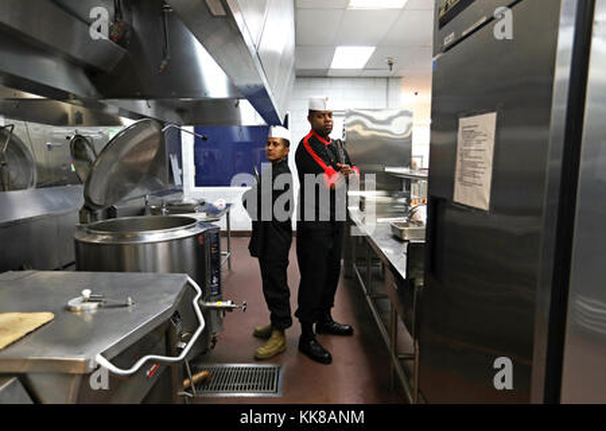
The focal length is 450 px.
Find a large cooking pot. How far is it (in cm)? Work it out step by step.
Location: (158, 255)
Opposite edges: (78, 226), (220, 276)
Size in the image = √((220 - 78)² + (276 - 226)²) = 151 px
Real size ≈ 84.8 cm
Distance from the camera = focal length × real size / size in the image = 450 × 84.8 / 151 = 252.7 cm
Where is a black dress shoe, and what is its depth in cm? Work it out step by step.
Location: (333, 327)
Opposite edges: (315, 326), (352, 330)
Size in the image = √((352 - 315)² + (330 - 326)²) = 37 px
Real size ≈ 29.3 cm
Distance from the camera = focal length × real size / size in the image = 450 × 29.3 / 37 = 356.4 cm
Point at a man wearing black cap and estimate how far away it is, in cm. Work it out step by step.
Location: (319, 229)
Opposite edges: (319, 361), (322, 97)
Size in the image = √((322 - 319)² + (361 - 97)²) = 264 px
Real size ≈ 184.5 cm
Distance from the camera = focal length × real size / size in the image = 450 × 184.5 / 264 = 314.5 cm
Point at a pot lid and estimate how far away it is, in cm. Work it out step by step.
Location: (123, 163)
Opposite edges: (89, 208), (156, 121)
Size in the image = √((156 - 89)² + (208 - 121)²) = 110 px
Real size ≈ 58.9 cm
Distance from the camera = focal length × real size / size in the image = 450 × 58.9 / 110 = 241.0 cm
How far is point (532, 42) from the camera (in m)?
1.329
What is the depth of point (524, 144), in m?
1.361
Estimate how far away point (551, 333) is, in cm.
133.9
